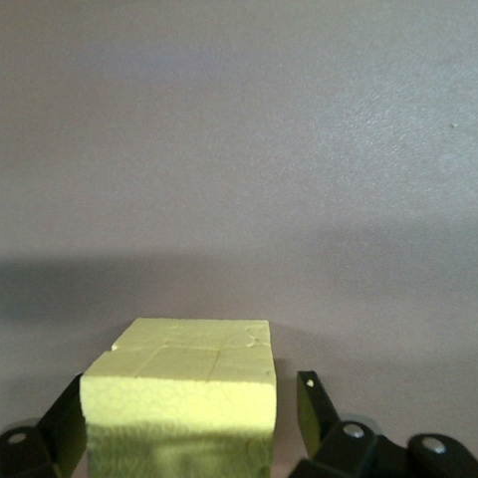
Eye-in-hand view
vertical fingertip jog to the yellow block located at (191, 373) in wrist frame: up 26 millimetres
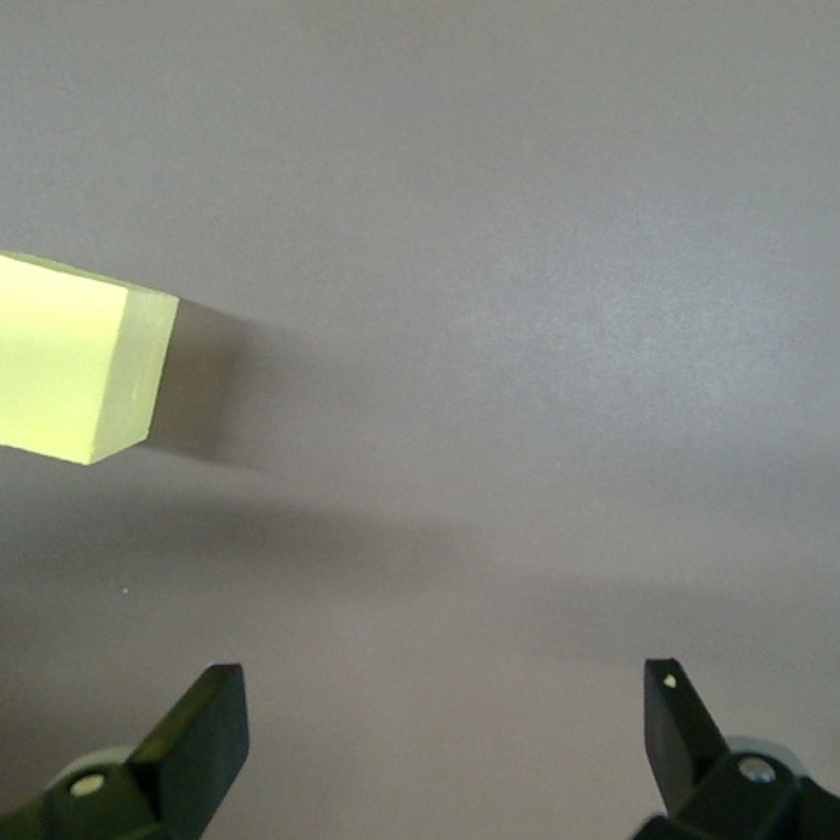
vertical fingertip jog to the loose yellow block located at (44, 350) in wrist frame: up 76 millimetres
